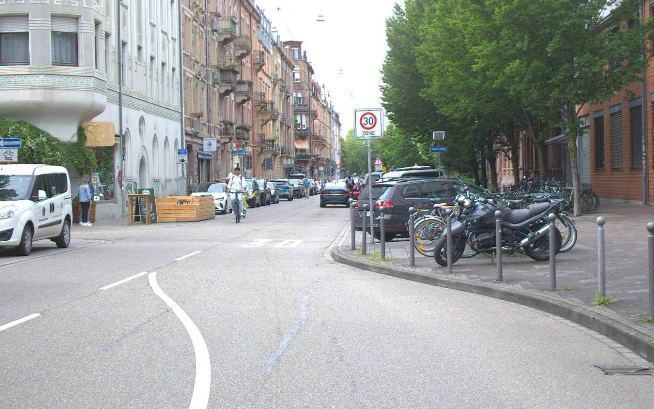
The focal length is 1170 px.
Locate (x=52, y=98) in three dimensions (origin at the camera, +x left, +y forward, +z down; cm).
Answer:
(931, 3992, -346)

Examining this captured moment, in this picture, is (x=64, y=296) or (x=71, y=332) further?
(x=64, y=296)

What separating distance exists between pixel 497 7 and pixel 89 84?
1510 centimetres

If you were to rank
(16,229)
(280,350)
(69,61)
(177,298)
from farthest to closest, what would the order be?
(69,61)
(16,229)
(177,298)
(280,350)

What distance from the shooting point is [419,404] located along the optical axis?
809 cm

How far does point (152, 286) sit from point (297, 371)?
7727 mm

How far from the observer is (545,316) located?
1314cm

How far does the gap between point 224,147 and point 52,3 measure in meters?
31.5

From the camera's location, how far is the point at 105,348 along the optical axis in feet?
35.1

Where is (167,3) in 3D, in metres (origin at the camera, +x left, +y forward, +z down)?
(7.76, 57.36, -9.62)

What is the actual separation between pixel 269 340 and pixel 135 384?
255cm

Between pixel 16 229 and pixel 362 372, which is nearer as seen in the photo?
pixel 362 372

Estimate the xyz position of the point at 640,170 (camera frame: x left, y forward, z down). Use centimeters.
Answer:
(-1168, 4321, -108)

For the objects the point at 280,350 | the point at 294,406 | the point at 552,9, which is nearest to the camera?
the point at 294,406

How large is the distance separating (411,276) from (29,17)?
85.4ft

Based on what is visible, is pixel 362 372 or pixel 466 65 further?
pixel 466 65

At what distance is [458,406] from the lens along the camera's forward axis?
808 cm

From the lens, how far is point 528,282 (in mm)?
15842

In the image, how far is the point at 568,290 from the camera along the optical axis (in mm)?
14612

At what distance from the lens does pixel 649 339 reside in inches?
414

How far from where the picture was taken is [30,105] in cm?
4000

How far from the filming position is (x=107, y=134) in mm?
41863

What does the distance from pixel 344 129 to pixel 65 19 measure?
18.4 metres
